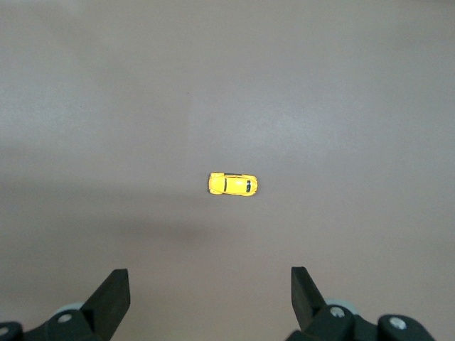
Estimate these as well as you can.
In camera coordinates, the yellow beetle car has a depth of 57.5 centimeters.
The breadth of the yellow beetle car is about 4.2 centimeters.
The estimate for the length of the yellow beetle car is 10.3 centimeters.
